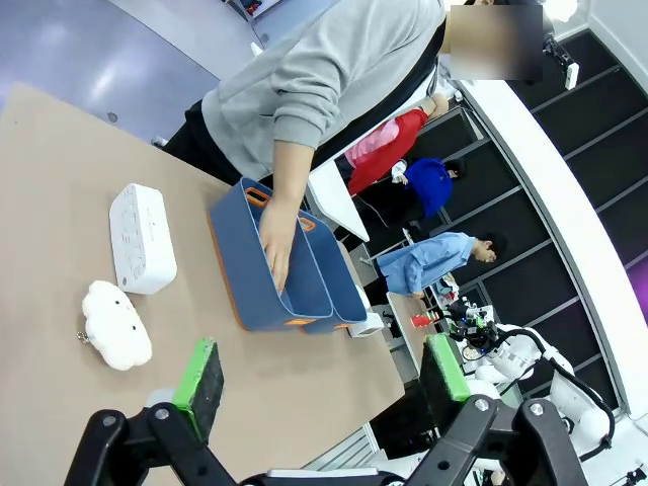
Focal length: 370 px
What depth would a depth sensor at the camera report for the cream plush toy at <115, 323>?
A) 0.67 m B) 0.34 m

B

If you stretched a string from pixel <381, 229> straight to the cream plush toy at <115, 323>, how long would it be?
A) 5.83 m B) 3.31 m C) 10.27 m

B

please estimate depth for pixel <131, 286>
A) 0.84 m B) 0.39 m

B

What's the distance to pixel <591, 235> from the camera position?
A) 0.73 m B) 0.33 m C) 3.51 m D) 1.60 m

C

